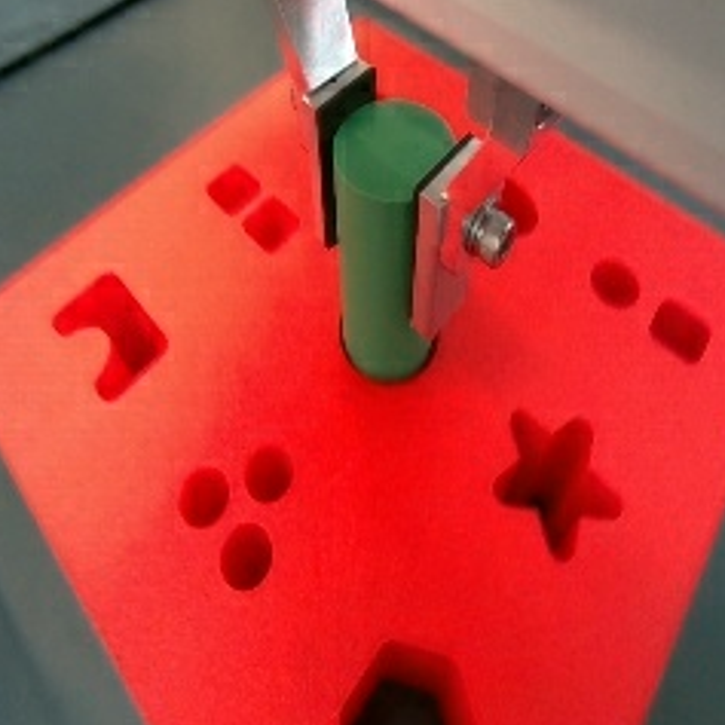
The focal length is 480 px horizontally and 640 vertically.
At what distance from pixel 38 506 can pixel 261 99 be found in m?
0.16

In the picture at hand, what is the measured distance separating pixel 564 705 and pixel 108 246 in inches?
7.70

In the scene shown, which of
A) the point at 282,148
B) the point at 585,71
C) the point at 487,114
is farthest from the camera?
the point at 282,148

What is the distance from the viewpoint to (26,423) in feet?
0.51

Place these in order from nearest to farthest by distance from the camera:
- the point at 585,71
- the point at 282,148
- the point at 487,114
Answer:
the point at 585,71, the point at 487,114, the point at 282,148

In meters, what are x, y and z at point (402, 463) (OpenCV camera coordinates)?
(0.012, 0.023, 0.148)

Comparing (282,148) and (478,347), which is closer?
(478,347)

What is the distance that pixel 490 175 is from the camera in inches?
4.48

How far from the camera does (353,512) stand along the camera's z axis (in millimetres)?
141

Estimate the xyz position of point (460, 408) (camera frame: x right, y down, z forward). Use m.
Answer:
(0.032, 0.011, 0.157)

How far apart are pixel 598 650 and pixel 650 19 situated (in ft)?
0.37

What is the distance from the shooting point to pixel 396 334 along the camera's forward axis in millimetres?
147

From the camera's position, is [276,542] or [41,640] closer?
[276,542]

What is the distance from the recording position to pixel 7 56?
1.102 ft

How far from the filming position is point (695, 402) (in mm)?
157

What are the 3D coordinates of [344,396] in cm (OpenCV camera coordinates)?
(-0.6, 0.8, 15.9)

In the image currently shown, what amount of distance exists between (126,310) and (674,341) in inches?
8.40

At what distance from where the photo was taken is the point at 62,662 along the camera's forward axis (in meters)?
0.17

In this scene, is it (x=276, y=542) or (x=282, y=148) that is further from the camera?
(x=282, y=148)

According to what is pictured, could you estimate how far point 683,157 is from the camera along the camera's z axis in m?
0.07

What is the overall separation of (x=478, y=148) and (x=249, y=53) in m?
0.29

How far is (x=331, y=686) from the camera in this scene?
122 mm

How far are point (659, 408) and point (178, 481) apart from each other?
0.508 feet
